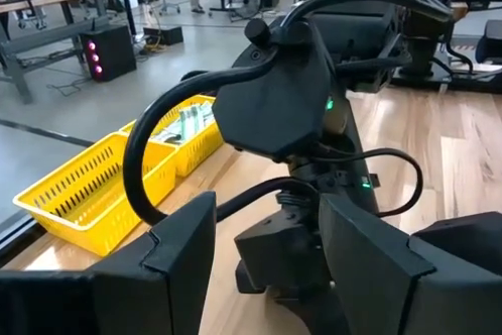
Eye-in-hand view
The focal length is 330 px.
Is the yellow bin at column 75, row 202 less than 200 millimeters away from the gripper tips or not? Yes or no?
No
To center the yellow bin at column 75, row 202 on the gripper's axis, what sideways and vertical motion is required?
217 millimeters left, 134 millimeters down
